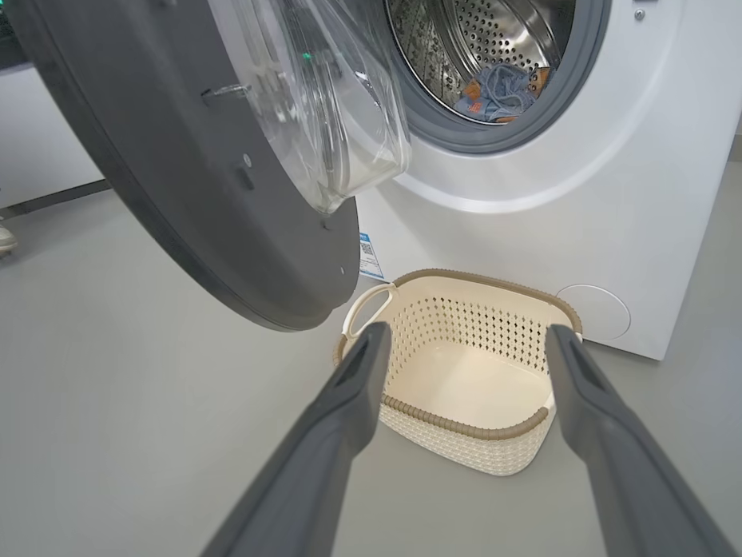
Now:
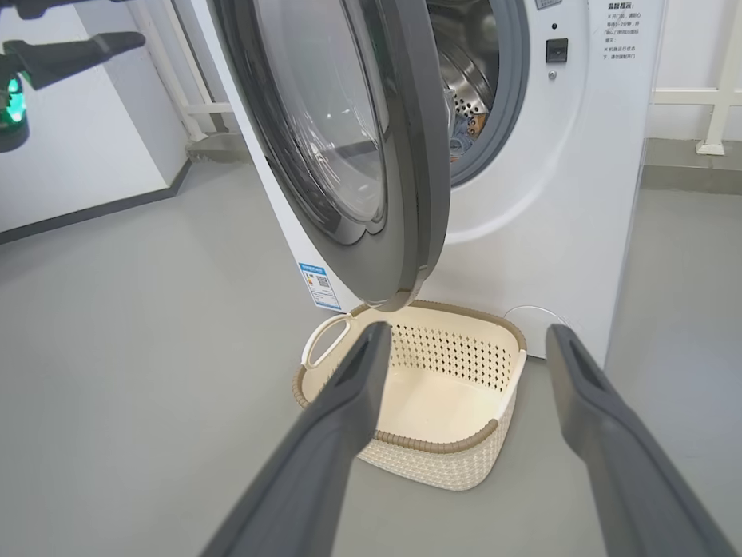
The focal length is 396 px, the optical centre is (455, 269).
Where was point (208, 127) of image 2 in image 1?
hidden
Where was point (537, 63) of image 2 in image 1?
[621, 0]
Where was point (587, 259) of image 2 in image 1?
[660, 235]
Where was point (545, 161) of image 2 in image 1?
[620, 120]
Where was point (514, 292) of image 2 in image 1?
[570, 268]
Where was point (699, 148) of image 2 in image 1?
out of view
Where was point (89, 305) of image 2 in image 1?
[143, 263]
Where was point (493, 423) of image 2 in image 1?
[543, 411]
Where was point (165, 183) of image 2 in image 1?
hidden
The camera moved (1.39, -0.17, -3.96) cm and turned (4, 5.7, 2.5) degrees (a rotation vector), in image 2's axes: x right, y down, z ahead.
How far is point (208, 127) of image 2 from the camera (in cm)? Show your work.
In image 1: hidden, so can't triangulate
Depth by eye ≈ 171.2 cm
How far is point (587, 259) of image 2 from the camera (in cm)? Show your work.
In image 1: (660, 235)
Lens distortion: small
Without the rotation = (660, 235) rotated by (-4, -5.7, -2.5) degrees = (611, 256)
Parallax in x = 611 - 587 = 24 px
Pixels from centre = 611 - 455 = 156 px
Depth = (focal length * move right - pixels from centre * move ahead) / parallax = (396 * 1.39 - 156 * (-3.96)) / 24 = (550.44 - (-617.76)) / 24 = 1168.2 / 24 = 48.7 cm
